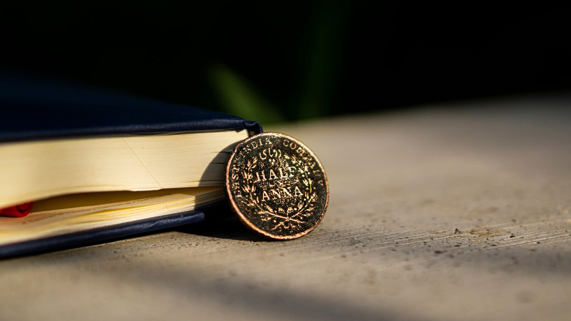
(1) What's the spatial distance between the surface at (x=287, y=211) and the copper coin at (x=277, y=186) (cm)? Answer in a sentence.
Solution: A string stretched from the surface at (x=287, y=211) to the copper coin at (x=277, y=186) would measure 0.7 centimeters.
(2) Tell me the distance from the viewpoint to the surface at (x=77, y=180). Report lengths in cm. Answer in a sentence.
Solution: The distance from the camera to the surface at (x=77, y=180) is 19.7 centimeters.
(3) Estimate depth: the copper coin. Report lengths in cm. Answer in a sentence.
Solution: From the lens, the copper coin is about 20.8 centimeters away.
(4) How far into the scene is the surface at (x=241, y=172), counting from the camera (cm)? Answer in a sentence.
Solution: From the look of it, the surface at (x=241, y=172) is 20.5 centimeters from the camera.
(5) From the surface at (x=241, y=172), how far is the surface at (x=297, y=232) (cm)? Answer in a sentence.
Solution: The surface at (x=241, y=172) and the surface at (x=297, y=232) are 2.3 centimeters apart.
(6) What's the z-distance of the surface at (x=287, y=211) from the camera (cm)? Answer in a sentence.
Solution: From the look of it, the surface at (x=287, y=211) is 20.7 centimeters from the camera.
